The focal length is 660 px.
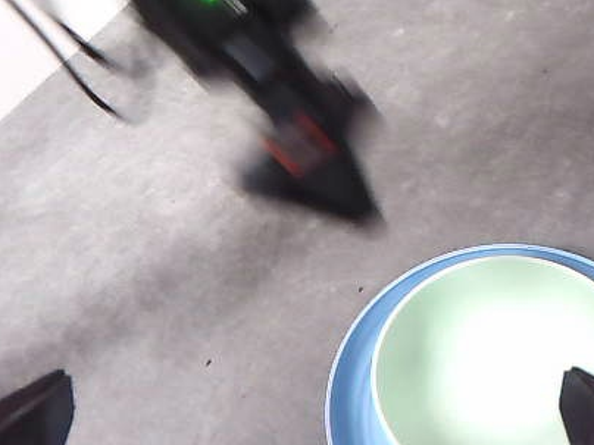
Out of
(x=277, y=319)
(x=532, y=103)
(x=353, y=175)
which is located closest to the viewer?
(x=353, y=175)

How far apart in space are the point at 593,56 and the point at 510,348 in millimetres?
266

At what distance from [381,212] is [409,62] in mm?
172

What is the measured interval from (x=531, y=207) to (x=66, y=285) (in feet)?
1.274

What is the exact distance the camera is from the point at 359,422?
39.7 centimetres

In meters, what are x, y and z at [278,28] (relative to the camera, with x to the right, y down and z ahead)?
(-0.008, -0.080, 0.276)

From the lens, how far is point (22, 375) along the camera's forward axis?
535mm

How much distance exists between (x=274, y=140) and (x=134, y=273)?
1.022 feet

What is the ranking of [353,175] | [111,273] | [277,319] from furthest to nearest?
[111,273]
[277,319]
[353,175]

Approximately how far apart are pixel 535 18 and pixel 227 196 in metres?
0.311

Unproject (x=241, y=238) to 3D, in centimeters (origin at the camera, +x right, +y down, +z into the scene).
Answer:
(-4.5, 1.3, 54.1)

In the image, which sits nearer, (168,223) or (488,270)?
(488,270)

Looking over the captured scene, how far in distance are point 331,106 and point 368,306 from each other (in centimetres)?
18.0

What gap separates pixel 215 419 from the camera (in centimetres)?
44.6

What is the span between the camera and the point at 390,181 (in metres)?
0.521

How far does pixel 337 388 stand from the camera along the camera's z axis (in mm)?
406

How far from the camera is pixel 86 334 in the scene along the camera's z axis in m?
0.538

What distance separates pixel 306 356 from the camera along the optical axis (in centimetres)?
45.1

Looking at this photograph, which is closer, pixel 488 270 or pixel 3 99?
pixel 488 270

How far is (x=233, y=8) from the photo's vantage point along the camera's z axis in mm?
269

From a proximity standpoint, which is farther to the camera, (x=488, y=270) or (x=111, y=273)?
(x=111, y=273)

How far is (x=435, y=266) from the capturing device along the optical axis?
1.414 feet

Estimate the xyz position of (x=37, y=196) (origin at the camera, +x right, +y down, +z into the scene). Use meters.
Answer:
(-0.261, -0.027, 0.678)
